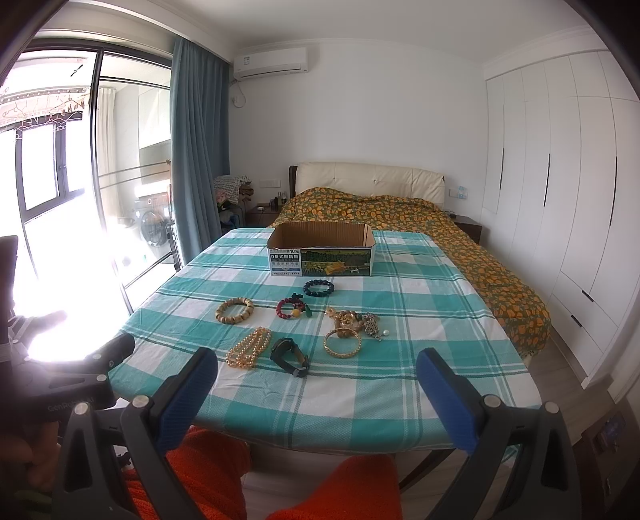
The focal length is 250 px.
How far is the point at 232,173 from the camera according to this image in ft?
9.022

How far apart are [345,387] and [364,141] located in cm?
269.4

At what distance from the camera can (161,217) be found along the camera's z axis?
2.160 metres

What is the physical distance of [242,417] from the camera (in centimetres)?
29.3

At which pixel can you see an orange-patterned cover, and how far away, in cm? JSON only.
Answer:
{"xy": [400, 208], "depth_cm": 229.2}

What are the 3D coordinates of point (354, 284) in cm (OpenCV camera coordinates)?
(10.0, 1.9, 62.7)

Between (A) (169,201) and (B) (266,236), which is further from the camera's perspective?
(A) (169,201)

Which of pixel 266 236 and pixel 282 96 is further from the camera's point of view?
pixel 282 96

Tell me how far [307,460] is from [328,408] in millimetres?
749

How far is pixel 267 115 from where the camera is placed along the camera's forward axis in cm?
237.1

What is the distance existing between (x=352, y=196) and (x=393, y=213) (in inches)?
18.07

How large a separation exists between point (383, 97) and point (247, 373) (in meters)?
2.915

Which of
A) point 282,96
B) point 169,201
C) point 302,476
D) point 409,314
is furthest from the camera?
point 282,96

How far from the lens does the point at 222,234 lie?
2275 millimetres

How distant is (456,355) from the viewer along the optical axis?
38.3 centimetres

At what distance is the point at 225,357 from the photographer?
0.398 metres

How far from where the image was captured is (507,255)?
2022 mm

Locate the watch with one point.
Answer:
[290, 356]

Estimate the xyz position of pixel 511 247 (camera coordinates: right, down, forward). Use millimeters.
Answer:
(2027, -309, 1927)
